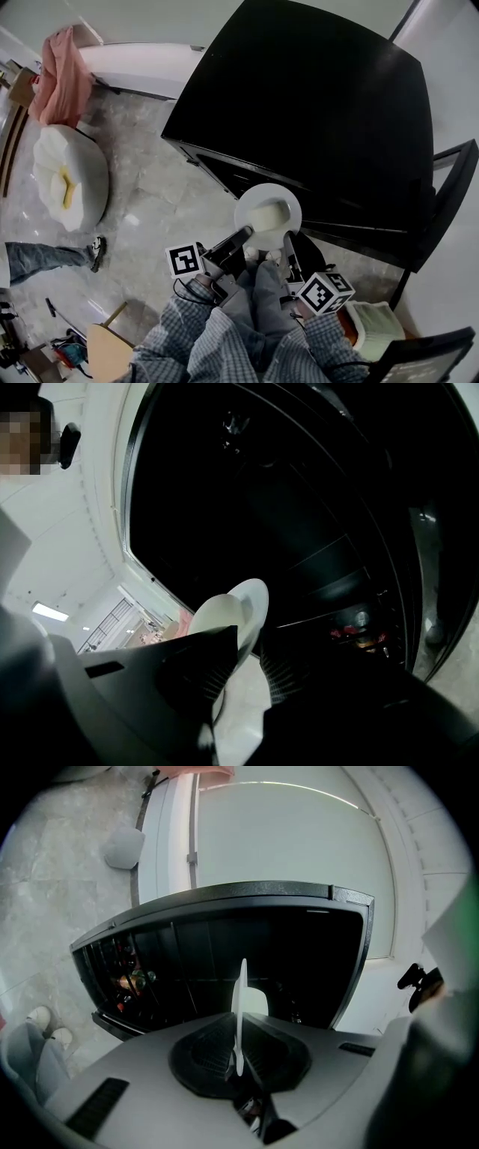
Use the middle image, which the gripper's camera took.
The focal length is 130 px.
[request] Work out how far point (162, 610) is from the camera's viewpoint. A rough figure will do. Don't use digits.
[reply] Three thousand two millimetres
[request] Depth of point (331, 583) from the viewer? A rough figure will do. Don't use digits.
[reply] Three hundred ninety-nine millimetres
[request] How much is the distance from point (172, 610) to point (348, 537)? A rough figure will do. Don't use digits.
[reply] Three thousand two hundred thirty-two millimetres
